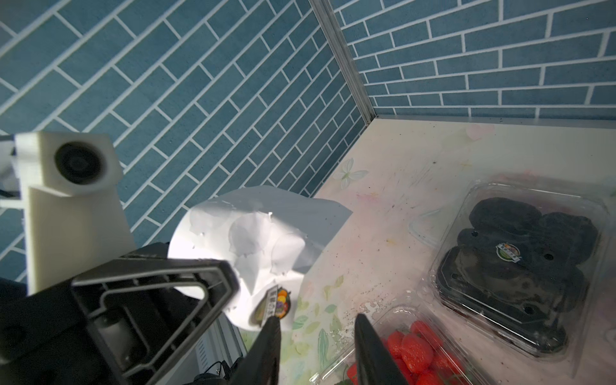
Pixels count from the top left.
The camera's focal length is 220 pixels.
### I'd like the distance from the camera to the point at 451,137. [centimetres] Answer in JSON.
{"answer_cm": 52.0}

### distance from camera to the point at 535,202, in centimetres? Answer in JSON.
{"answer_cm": 35.9}

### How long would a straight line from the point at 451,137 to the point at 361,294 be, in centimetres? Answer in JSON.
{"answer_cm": 40.4}

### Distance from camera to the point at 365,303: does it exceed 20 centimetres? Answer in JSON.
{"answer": true}

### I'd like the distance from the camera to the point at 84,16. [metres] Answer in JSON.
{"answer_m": 0.356}

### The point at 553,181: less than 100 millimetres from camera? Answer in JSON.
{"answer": false}

